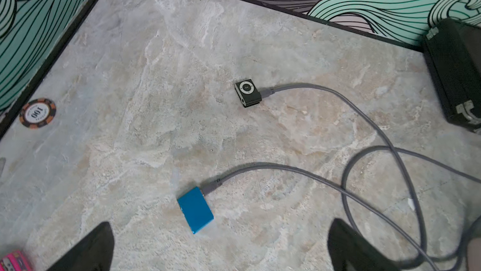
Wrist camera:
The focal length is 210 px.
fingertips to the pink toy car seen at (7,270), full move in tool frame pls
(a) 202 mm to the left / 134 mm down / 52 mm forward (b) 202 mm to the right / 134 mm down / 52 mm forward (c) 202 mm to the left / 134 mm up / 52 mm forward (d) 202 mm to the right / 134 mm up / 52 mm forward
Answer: (a) 202 mm to the left / 134 mm down / 52 mm forward
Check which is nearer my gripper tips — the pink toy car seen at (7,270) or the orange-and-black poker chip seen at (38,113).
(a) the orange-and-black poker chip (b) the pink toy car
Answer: (b) the pink toy car
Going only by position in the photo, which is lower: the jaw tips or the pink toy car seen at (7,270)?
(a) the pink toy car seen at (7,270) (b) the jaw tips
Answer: (a) the pink toy car seen at (7,270)
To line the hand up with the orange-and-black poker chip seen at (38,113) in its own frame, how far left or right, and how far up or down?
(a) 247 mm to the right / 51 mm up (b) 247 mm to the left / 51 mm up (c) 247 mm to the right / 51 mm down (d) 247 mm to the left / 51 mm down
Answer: (d) 247 mm to the left / 51 mm down
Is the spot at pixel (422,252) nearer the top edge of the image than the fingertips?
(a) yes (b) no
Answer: (b) no
